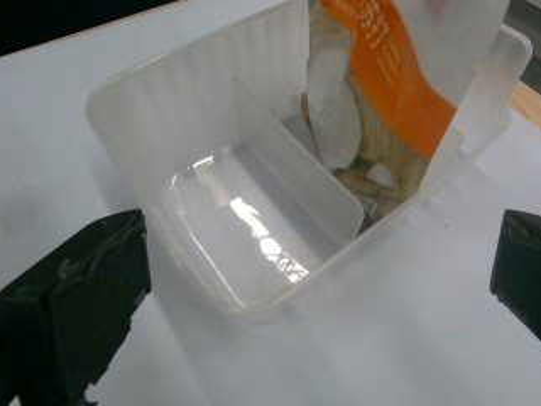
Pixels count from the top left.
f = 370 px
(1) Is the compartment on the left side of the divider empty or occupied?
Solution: The compartment on the left side is empty.
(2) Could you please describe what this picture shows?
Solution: The picture shows a translucent plastic container with a divider on a white surface, holding a partly clear package with an orange band on one side, while dark gripper fingers appear at the edges.
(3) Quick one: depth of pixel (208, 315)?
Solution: I'd say 8.9 inches.
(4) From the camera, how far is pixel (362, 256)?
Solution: Pixel (362, 256) sits about 9.5 inches away.
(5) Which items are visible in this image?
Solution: A divided translucent container, a package with orange printing, a white surface and dark gripper fingers are visible.
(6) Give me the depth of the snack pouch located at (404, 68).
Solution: I'd say 5.8 inches.
